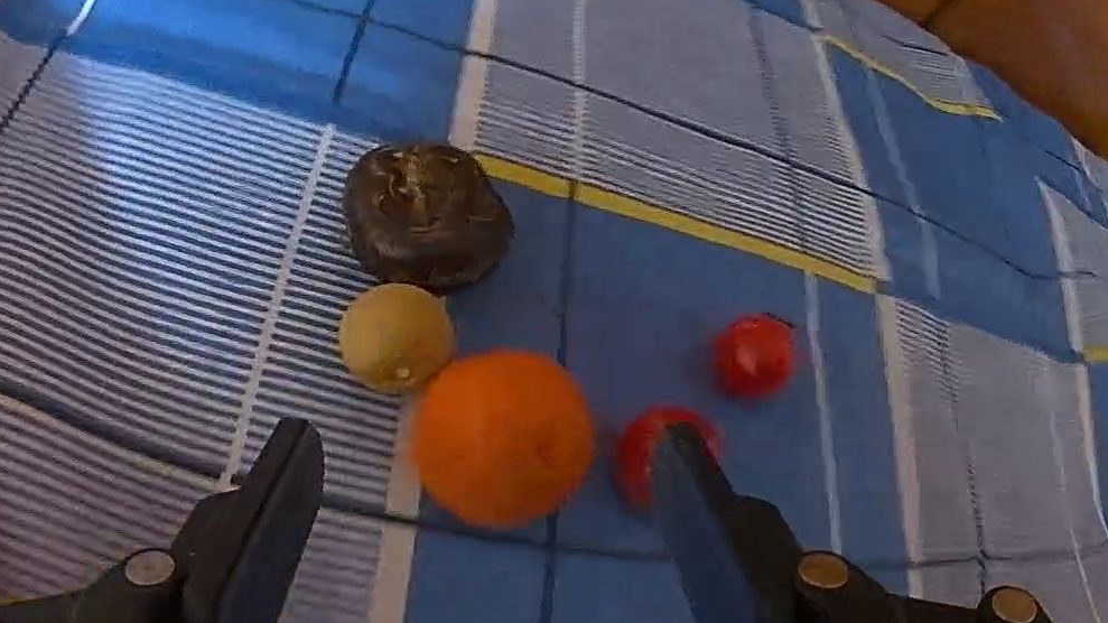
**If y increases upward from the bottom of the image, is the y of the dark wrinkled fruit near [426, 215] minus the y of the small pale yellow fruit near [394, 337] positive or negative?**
Positive.

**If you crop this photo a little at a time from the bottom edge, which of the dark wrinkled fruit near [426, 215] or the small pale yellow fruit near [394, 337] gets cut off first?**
The small pale yellow fruit.

